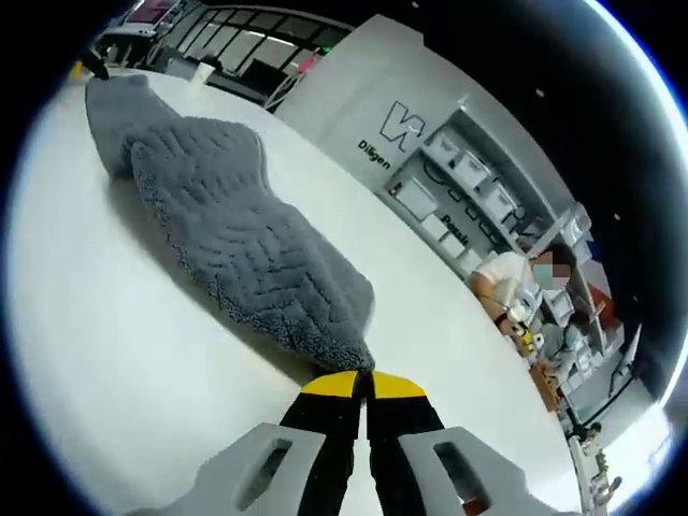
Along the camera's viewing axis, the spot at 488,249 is 2406 mm out.
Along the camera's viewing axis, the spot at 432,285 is 470 mm out.
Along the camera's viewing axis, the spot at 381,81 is 1952 mm out.
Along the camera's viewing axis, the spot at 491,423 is 208 mm out.
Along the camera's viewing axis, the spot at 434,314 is 345 mm out.
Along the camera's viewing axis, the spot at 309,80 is 1968 mm out.
